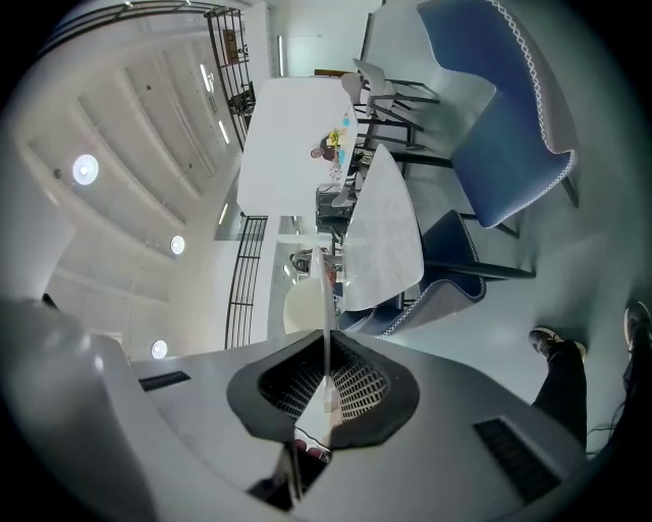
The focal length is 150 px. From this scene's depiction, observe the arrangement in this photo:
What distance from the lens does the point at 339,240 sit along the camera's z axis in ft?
12.746

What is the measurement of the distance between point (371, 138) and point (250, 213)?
5.001 meters

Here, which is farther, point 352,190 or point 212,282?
point 212,282

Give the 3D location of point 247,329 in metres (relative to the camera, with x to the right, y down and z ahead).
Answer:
(-2.320, 2.114, 3.907)

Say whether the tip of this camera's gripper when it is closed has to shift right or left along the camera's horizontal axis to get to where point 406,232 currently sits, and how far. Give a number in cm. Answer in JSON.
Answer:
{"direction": "right", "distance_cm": 23.1}

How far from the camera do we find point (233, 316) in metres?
4.002

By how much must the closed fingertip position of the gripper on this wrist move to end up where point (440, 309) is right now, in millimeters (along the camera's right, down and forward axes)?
(313, 91, 246)

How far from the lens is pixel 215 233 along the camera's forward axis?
4.993 metres

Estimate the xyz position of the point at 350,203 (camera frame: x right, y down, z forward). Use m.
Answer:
(0.329, -0.751, 2.109)

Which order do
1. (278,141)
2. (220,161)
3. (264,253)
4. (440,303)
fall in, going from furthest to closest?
(220,161)
(264,253)
(278,141)
(440,303)

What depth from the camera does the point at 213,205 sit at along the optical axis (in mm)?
5300

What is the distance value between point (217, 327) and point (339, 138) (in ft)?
17.774

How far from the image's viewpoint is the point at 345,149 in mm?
1386

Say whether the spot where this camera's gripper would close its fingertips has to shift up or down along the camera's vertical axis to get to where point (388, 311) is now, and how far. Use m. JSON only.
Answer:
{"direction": "down", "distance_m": 0.229}

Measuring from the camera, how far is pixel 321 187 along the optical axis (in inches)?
151.83

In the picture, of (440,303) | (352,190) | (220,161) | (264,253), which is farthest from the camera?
(220,161)

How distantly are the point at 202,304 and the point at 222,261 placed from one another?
155.4 centimetres

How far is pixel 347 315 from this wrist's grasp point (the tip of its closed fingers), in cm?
113.1

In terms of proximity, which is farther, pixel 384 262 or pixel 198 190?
pixel 198 190

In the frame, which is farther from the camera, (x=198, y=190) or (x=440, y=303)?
(x=198, y=190)

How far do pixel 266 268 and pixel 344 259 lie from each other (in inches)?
147.28

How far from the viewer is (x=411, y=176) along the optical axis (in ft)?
4.892

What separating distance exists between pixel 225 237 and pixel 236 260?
1282mm

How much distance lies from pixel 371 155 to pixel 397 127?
1009mm

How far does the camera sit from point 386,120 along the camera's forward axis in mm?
1277

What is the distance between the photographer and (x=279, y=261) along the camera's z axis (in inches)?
198.71

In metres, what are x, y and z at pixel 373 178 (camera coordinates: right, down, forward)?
(0.220, -0.373, 0.683)
